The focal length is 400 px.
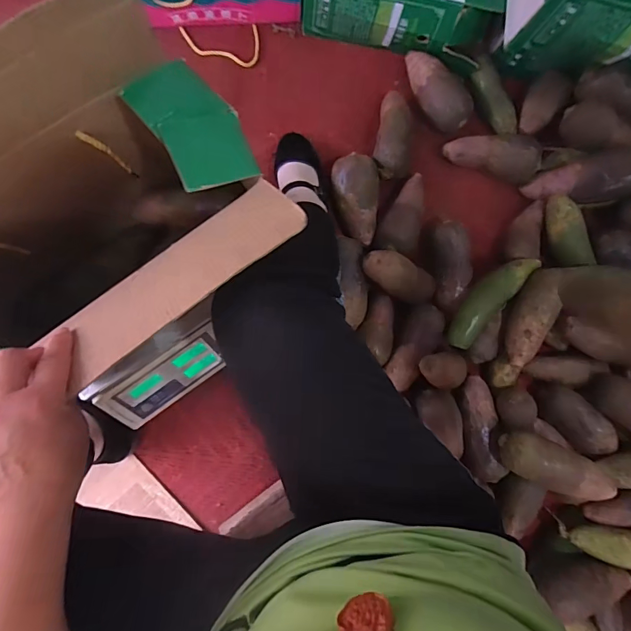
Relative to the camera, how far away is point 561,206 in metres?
0.70

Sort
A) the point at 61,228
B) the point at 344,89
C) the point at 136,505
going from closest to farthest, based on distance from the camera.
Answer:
the point at 61,228
the point at 136,505
the point at 344,89

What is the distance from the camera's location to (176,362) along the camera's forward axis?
25.87 inches

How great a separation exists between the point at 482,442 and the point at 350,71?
730mm

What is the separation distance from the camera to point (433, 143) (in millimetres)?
756

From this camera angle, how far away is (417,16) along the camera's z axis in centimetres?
67.3

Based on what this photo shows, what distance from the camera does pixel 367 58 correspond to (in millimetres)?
770

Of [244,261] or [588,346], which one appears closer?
[244,261]

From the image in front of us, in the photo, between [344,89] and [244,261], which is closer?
[244,261]

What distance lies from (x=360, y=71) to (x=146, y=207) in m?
0.51

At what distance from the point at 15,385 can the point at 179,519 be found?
527mm

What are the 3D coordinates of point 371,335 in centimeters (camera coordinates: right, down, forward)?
(9.5, 3.5, 67.5)

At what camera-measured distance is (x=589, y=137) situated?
720mm

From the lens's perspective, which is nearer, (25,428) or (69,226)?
(25,428)

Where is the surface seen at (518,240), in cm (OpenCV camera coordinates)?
(36.7, -13.5, 71.9)

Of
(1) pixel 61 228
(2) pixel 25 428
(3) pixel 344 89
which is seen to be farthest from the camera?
(3) pixel 344 89

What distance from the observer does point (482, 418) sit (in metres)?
0.69

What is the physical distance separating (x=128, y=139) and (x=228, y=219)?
0.19 meters

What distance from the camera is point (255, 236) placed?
1.025 ft

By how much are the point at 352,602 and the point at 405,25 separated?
2.700 feet

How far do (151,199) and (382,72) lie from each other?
0.53 meters

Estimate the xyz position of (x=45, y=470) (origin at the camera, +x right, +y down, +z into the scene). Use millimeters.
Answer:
(-178, 102, 262)

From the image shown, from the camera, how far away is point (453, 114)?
72.5cm
